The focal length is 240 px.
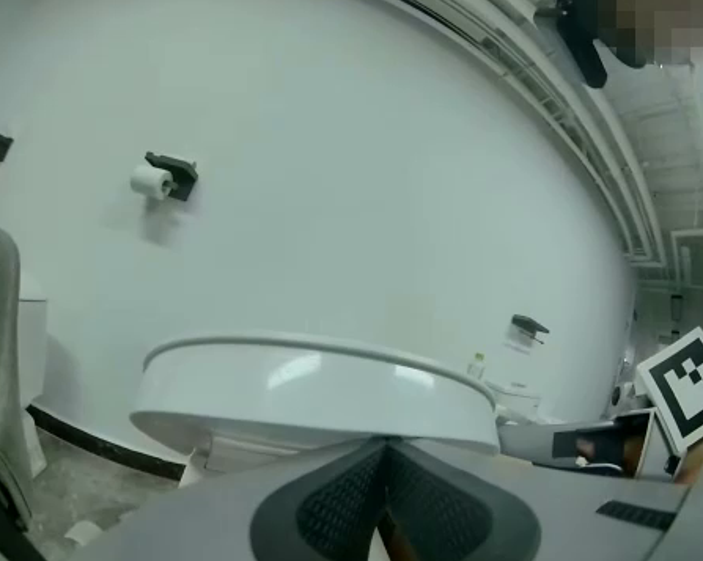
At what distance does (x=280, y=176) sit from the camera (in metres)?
0.81

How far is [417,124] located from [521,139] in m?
0.81

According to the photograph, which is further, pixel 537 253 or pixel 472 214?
pixel 537 253

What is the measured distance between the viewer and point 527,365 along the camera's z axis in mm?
1164

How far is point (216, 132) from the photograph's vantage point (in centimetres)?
74.9

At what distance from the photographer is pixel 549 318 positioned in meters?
1.24

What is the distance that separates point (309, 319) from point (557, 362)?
174.3 cm

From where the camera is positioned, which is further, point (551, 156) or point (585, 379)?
point (585, 379)

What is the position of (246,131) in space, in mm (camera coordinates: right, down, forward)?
(-377, -536, 779)

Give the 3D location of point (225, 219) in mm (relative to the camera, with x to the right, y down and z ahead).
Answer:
(-413, -209, 757)

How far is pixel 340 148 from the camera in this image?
877mm

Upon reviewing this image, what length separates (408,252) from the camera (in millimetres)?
941

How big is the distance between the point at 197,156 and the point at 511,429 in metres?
1.04

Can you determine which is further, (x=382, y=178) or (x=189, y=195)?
(x=382, y=178)

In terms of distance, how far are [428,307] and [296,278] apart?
543mm

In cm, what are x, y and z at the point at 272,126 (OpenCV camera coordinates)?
(-29.0, -56.2, 80.6)

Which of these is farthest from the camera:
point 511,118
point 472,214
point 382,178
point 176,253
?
point 511,118

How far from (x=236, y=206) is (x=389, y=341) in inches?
28.83

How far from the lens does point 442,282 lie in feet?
3.23

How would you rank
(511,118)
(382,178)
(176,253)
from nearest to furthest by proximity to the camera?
(176,253)
(382,178)
(511,118)

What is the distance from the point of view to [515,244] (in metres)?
1.14

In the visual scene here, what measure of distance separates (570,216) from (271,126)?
6.433 feet

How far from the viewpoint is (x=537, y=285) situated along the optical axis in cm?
119.4
